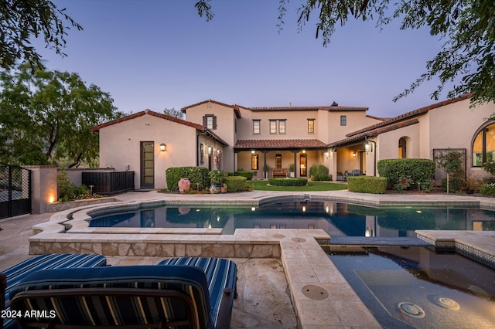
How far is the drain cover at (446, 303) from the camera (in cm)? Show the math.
Edge pixels: (433, 297), (460, 308)
True size ≈ 36.8 cm
Size in pixels = √((460 − 433)² + (308 − 297)²) = 29 px
Focal length ≈ 220 px
Distance from the camera = focal length × true size ÷ size in pixels = 220 × 36.8 ÷ 29 = 279.2 cm
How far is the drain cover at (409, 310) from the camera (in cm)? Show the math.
Edge pixels: (397, 304), (425, 315)
True size ≈ 35.5 cm
Size in pixels = √((425 − 397)² + (315 − 304)²) = 30 px
Distance from the camera = focal length × true size ÷ size in pixels = 220 × 35.5 ÷ 30 = 260.3 cm
